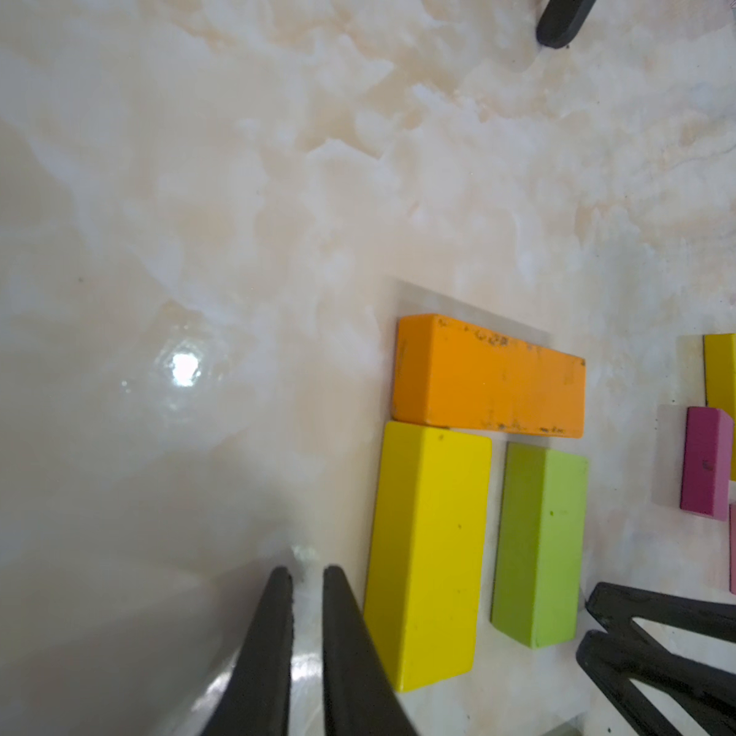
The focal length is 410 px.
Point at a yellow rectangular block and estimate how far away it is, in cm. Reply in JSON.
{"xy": [435, 463], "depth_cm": 10.7}
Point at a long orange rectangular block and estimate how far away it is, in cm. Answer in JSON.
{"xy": [472, 379], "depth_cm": 11.7}
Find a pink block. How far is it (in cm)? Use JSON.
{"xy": [709, 425], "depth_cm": 24.7}
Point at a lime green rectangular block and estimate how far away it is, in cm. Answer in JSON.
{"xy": [546, 476], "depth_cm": 13.7}
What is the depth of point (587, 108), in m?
0.190
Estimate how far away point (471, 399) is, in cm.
11.7
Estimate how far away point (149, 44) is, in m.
0.084
